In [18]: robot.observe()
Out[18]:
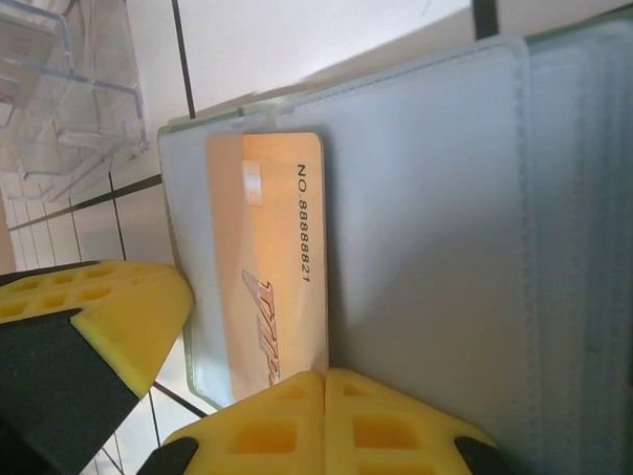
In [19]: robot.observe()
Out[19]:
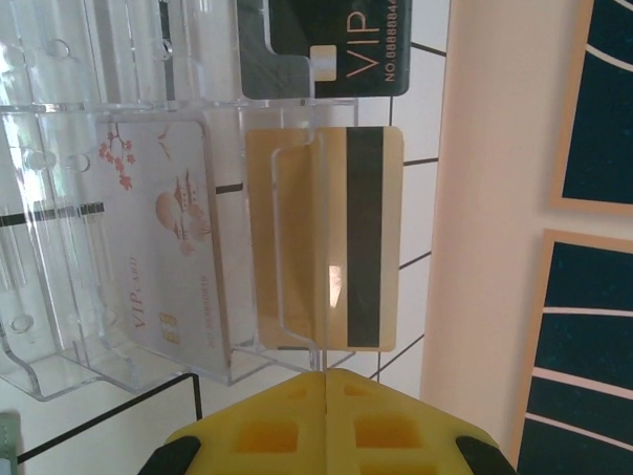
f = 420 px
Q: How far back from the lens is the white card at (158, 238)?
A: The depth is 5.5 inches.
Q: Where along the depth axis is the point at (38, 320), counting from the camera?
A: It's about 6.5 inches away.
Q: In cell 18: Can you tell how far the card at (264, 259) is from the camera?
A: It's 4.1 inches away.
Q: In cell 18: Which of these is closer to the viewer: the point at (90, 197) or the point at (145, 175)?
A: The point at (145, 175) is nearer the lens.
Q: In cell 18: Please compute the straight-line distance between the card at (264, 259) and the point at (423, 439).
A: My estimate is 2.2 inches.
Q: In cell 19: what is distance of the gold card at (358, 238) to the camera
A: Maybe 5.8 inches.
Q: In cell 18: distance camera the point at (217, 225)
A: 4.8 inches or so.
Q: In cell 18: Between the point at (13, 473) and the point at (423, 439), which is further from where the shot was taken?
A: Farther: the point at (13, 473)
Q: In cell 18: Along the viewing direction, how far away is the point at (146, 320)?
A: Around 5.3 inches.
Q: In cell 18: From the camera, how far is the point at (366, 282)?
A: Depth: 3.3 inches.
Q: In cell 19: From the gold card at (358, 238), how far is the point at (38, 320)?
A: Approximately 5.2 inches.
